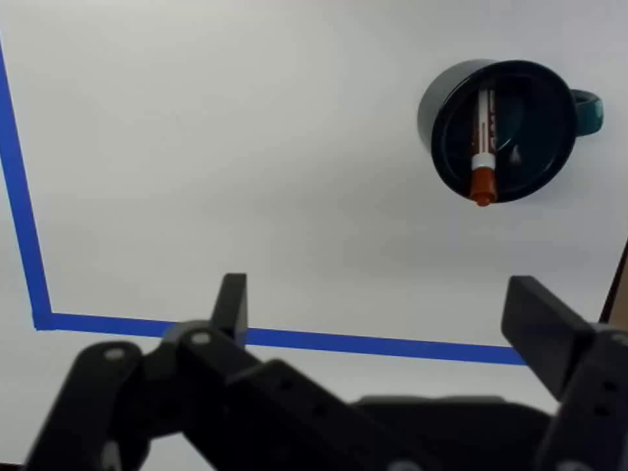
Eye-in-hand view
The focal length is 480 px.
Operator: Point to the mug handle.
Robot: (587, 112)
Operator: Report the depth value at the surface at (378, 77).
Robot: roughly 43.2 cm
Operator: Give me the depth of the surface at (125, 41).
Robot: roughly 42.2 cm
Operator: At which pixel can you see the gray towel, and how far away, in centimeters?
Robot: not found
